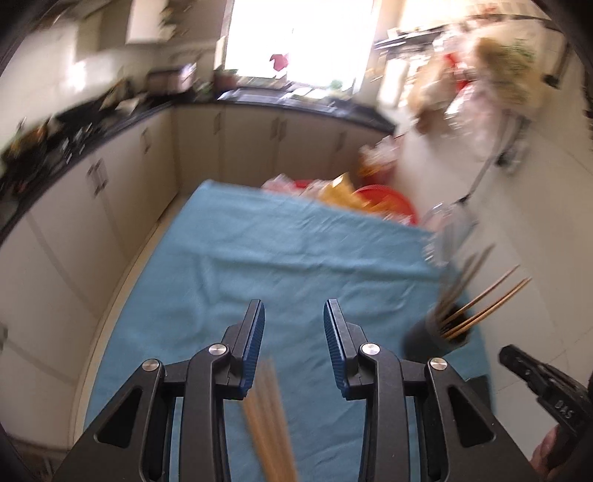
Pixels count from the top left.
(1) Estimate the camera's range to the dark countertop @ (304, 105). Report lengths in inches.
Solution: 47.7
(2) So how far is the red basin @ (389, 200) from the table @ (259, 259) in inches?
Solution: 29.2
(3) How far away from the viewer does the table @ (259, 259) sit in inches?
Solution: 16.2
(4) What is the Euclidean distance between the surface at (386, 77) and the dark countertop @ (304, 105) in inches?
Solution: 27.6
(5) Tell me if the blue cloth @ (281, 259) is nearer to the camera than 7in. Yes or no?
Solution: no
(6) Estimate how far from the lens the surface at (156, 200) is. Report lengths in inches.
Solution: 50.6
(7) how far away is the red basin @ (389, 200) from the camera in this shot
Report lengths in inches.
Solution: 36.5
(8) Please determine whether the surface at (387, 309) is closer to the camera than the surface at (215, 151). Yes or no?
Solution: yes
